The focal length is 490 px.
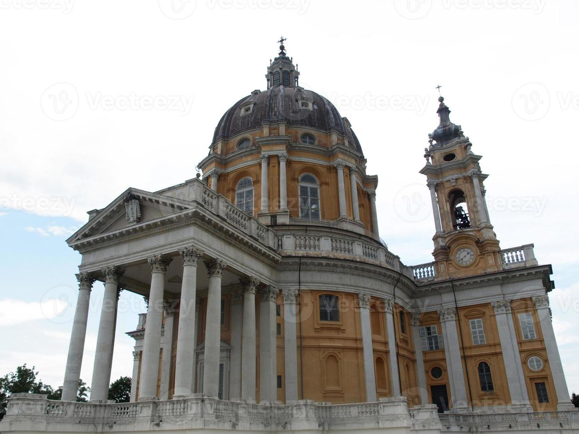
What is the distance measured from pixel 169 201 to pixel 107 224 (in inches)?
155

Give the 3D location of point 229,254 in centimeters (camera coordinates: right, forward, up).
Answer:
(-254, 2095, -161)

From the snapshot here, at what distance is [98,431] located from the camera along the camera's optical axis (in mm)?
17250

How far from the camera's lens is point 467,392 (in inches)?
1099

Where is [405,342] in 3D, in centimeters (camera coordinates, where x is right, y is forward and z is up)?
(671, 2853, -729)

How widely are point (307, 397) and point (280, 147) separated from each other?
14845 millimetres

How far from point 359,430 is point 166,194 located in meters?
11.9

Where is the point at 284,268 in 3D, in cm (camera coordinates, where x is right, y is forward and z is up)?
(-24, 2458, -255)

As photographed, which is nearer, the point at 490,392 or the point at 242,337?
the point at 242,337

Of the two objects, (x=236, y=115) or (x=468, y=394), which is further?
(x=236, y=115)

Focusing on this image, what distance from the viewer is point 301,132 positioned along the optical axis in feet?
106

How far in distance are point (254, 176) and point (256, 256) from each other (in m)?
9.13

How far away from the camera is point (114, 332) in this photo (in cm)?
2131

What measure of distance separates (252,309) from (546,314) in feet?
55.8

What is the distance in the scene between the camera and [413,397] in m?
27.5

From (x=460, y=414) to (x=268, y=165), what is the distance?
1734 cm

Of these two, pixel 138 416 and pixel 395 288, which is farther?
pixel 395 288

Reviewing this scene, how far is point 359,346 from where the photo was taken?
2425cm

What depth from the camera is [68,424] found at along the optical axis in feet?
54.9

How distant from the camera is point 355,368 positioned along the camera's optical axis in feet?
78.2

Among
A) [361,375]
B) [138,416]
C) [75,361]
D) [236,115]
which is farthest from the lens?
[236,115]

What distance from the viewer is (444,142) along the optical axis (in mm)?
36625

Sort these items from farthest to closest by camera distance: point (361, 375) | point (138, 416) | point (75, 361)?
point (361, 375) > point (75, 361) > point (138, 416)
